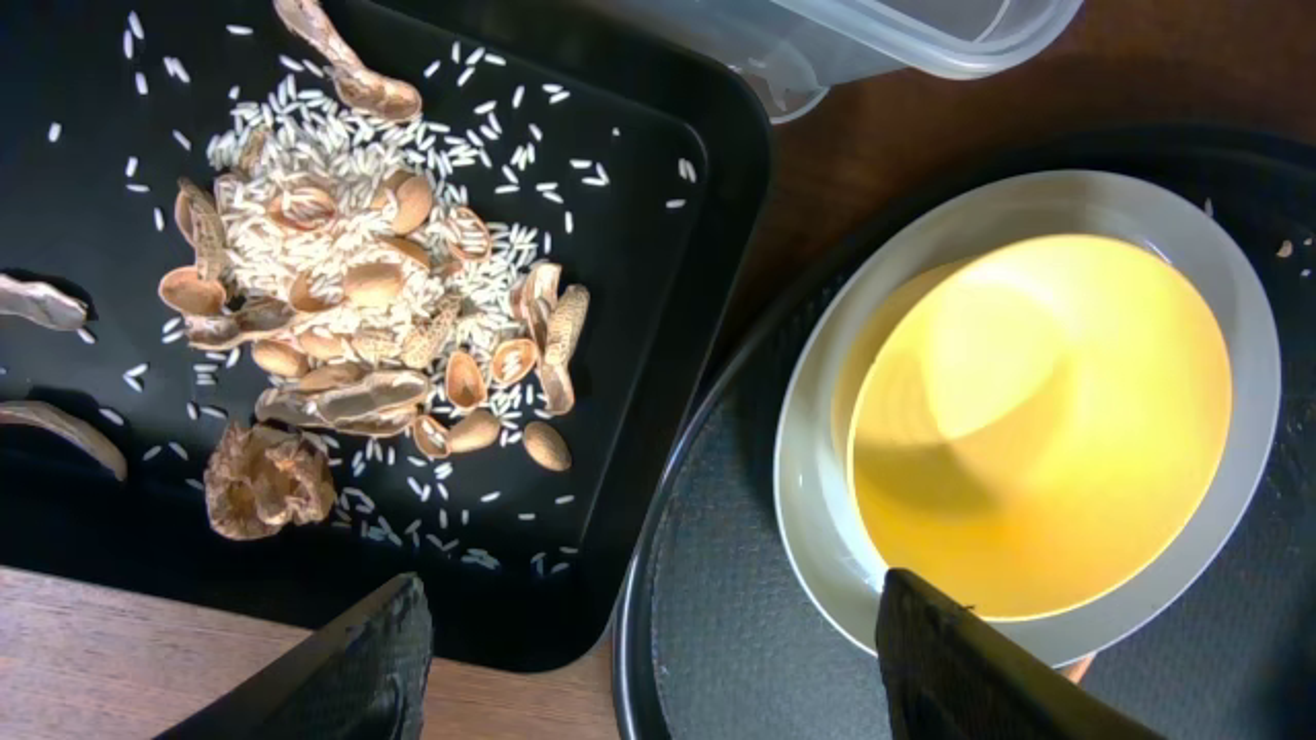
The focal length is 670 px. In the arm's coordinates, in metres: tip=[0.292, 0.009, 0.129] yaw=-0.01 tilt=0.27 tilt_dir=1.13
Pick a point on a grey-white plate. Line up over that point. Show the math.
Grey-white plate: at (1076, 202)
Spot straight below the gripper: (611, 386)
Gap right in the image ~ 0.153 m
Gap up in the image ~ 0.063 m
Image right, in the arm's axes = (cos(yaw), sin(yaw)) = (cos(-0.01), sin(-0.01)) = (1.000, -0.010)
Image up, in the arm's axes = (-sin(yaw), cos(yaw)) = (0.010, 1.000)
Move = gap right * image right + gap up * image up = 0.153 * (1.000, -0.010) + 0.063 * (0.010, 1.000) = (0.154, 0.061) m
Target = tip + move = (0.292, 0.009) + (0.154, 0.061) = (0.446, 0.070) m
Distance to move = sqrt(0.154**2 + 0.061**2) = 0.166 m
Lined up to begin with (within 0.02 m)? 0.166 >= 0.02, so no
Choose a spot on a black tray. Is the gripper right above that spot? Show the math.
Black tray: at (89, 531)
Spot straight below the gripper: (611, 386)
Gap right in the image ~ -0.157 m
Gap up in the image ~ -0.037 m
Image right, in the arm's axes = (cos(yaw), sin(yaw)) = (cos(-0.01), sin(-0.01)) = (1.000, -0.010)
Image up, in the arm's axes = (-sin(yaw), cos(yaw)) = (0.010, 1.000)
Move = gap right * image right + gap up * image up = -0.157 * (1.000, -0.010) + (-0.037) * (0.010, 1.000) = (-0.157, -0.035) m
Target = tip + move = (0.292, 0.009) + (-0.157, -0.035) = (0.135, -0.026) m
Distance to move = sqrt((-0.157)**2 + (-0.035)**2) = 0.161 m
Lined up (within 0.02 m)? 0.161 >= 0.02, so no
